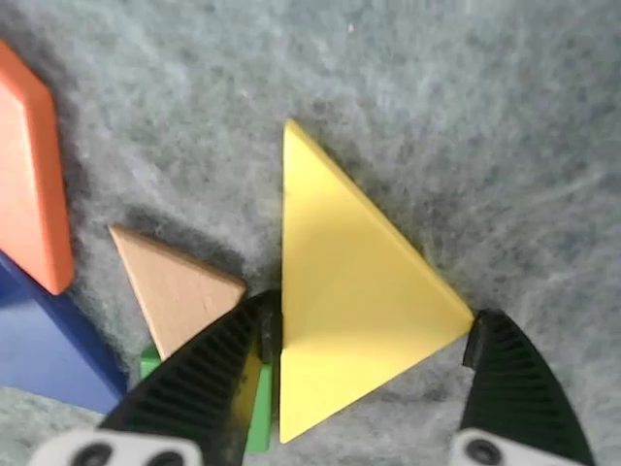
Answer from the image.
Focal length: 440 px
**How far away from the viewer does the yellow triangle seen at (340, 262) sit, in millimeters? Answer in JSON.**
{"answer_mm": 103}

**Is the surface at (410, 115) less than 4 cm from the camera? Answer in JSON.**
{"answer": false}

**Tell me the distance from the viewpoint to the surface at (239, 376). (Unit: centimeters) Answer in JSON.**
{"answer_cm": 9.3}

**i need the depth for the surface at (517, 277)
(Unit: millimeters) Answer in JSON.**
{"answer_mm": 106}

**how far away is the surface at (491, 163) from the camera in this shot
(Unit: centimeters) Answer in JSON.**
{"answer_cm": 9.3}

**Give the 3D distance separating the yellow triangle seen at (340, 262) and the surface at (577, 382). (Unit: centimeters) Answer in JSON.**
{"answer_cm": 7.6}

